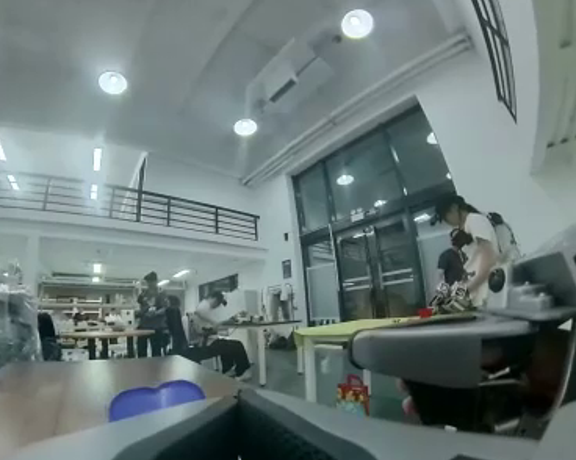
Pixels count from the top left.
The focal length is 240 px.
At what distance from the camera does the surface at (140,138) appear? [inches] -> It's 196.1 inches away.
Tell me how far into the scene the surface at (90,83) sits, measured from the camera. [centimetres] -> It's 376.2 centimetres away.
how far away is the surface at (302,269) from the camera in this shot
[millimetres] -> Roughly 5761 millimetres.
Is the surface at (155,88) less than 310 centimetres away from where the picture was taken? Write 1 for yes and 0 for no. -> 0
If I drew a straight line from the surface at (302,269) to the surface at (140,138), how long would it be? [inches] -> About 201.6 inches apart.
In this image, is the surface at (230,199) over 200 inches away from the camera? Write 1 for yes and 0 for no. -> 1
